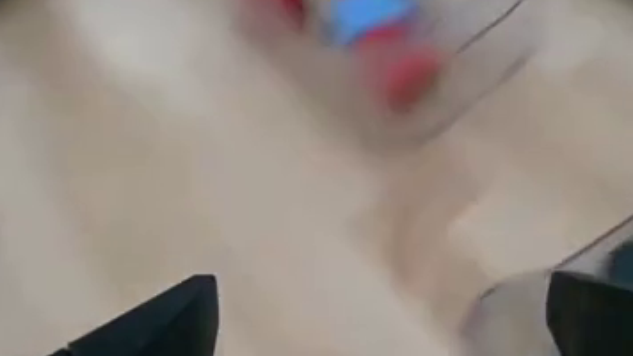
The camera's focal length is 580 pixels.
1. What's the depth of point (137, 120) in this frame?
Approximately 46.9 cm.
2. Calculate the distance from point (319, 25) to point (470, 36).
Roughly 12.4 cm.
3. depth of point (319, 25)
The depth is 48.9 cm.
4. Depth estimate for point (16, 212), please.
It's roughly 44.1 cm from the lens.
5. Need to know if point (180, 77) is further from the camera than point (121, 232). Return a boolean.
True
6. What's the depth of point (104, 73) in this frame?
50.9 cm from the camera.
